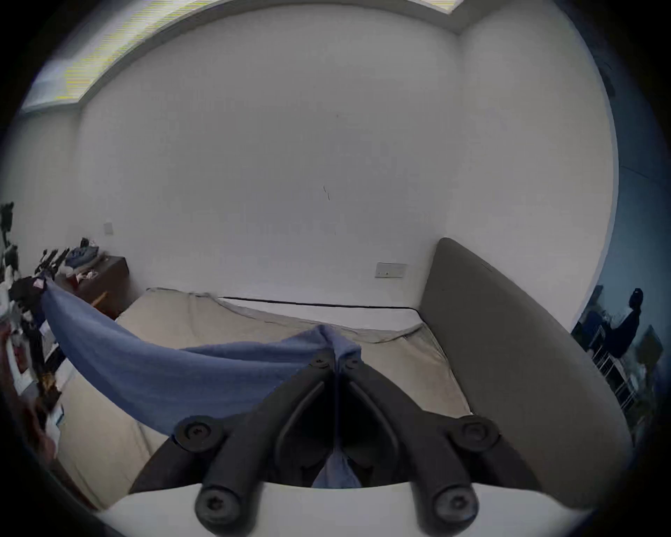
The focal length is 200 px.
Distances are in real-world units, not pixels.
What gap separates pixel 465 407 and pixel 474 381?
12.2cm

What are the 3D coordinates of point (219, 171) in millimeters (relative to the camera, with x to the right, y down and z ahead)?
(-560, -469, 783)

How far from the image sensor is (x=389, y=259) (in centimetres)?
99.9

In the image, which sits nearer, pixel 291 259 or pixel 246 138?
pixel 246 138

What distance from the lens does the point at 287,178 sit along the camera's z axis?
0.815 m

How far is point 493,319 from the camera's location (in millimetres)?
564

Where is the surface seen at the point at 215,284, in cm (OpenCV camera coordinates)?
(-73.9, 9.4, 108.1)

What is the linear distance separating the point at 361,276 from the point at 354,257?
0.390ft

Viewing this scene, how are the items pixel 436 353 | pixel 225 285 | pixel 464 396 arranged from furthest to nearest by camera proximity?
pixel 225 285 → pixel 436 353 → pixel 464 396

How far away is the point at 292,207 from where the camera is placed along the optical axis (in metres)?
0.877

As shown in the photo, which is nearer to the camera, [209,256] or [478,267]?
[478,267]

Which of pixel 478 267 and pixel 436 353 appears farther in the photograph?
pixel 436 353

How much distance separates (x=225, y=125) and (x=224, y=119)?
3.4 cm

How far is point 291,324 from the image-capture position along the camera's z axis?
3.286 ft

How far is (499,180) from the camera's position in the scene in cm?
74.9

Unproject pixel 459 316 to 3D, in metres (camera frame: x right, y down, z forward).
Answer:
(0.558, 0.214, 0.770)

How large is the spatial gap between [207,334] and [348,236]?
875mm

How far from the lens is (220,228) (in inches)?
36.14

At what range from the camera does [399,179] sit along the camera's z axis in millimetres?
807

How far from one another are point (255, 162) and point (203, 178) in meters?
0.300

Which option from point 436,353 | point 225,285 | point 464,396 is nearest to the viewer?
point 464,396

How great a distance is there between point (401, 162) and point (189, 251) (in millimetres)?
1232

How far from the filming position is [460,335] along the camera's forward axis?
2.450 feet
